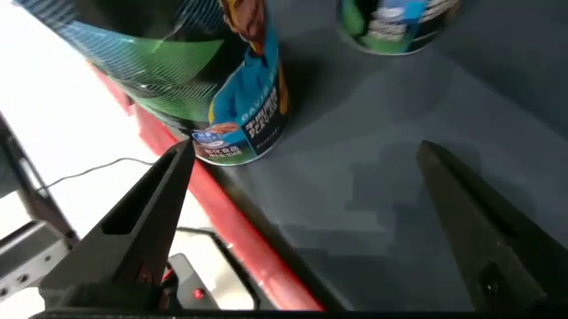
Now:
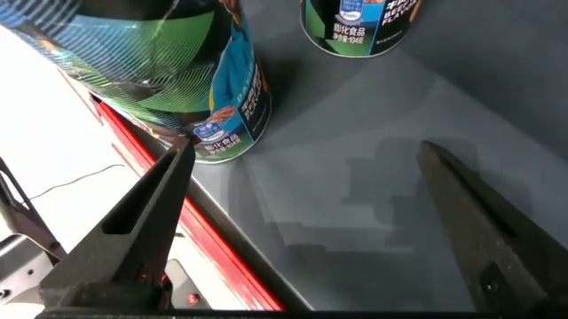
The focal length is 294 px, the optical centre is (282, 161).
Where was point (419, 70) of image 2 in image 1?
[455, 69]
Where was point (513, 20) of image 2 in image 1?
[554, 20]
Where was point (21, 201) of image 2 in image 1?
[39, 188]
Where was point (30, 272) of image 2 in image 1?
[47, 259]
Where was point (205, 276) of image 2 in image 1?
[211, 271]
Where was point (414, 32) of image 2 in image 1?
[450, 29]
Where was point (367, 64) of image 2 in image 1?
[400, 61]
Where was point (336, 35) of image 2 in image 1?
[371, 33]
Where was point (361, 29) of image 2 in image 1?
[400, 26]
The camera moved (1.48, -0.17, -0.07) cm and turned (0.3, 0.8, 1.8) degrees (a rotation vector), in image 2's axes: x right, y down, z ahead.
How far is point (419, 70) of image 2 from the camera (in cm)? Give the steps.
Same point in image 1: (455, 69)
Lens distortion: small
Without the rotation = (455, 69) rotated by (-0.3, -0.8, -1.8) degrees = (446, 66)
Parallax in x = 446 - 419 = 27 px
Pixels from centre = 446 - 282 = 164 px
Depth = (focal length * move right - pixels from centre * move ahead) / parallax = (294 * 1.48 - 164 * (-0.07)) / 27 = (435.12 - (-11.48)) / 27 = 446.6 / 27 = 16.5 cm
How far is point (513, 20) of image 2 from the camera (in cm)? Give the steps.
Same point in image 1: (554, 20)
Lens distortion: small
Without the rotation = (554, 20) rotated by (-0.3, -0.8, -1.8) degrees = (541, 15)
Parallax in x = 541 - 513 = 28 px
Pixels from centre = 541 - 282 = 259 px
Depth = (focal length * move right - pixels from centre * move ahead) / parallax = (294 * 1.48 - 259 * (-0.07)) / 28 = (435.12 - (-18.13)) / 28 = 453.25 / 28 = 16.2 cm
